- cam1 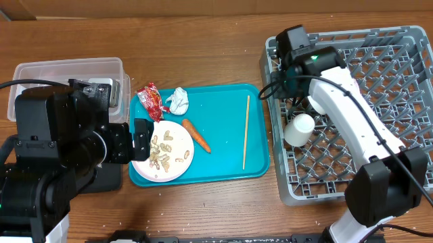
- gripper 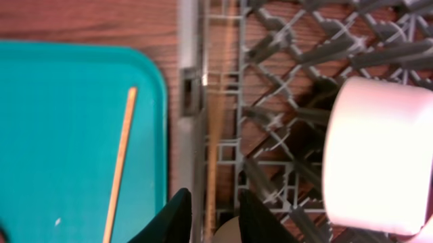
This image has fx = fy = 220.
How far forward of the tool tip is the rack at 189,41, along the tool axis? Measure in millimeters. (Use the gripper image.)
about 66mm
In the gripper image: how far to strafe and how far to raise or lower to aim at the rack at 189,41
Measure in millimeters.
left 15mm, then up 60mm
